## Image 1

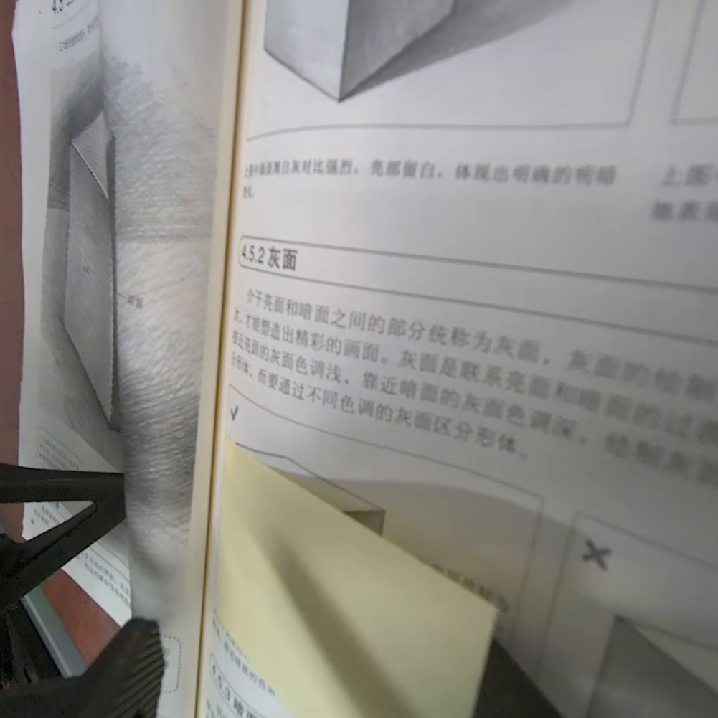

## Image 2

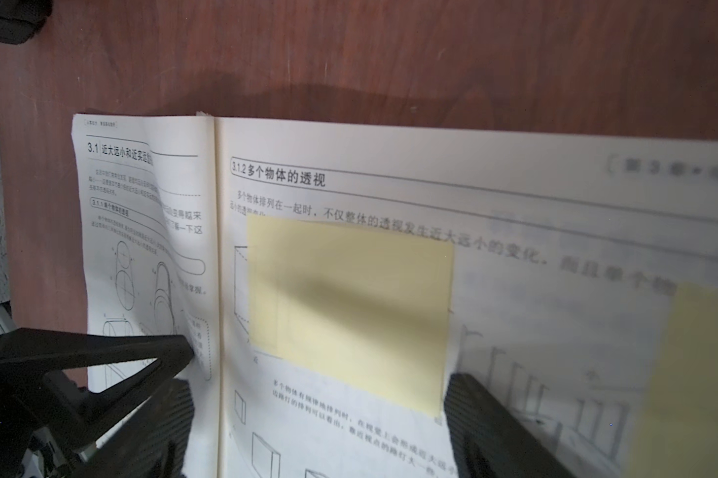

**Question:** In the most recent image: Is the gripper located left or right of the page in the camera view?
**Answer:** right

